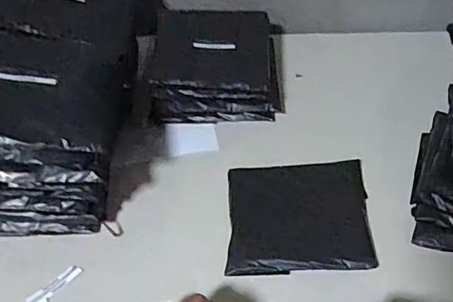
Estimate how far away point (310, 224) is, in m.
0.457
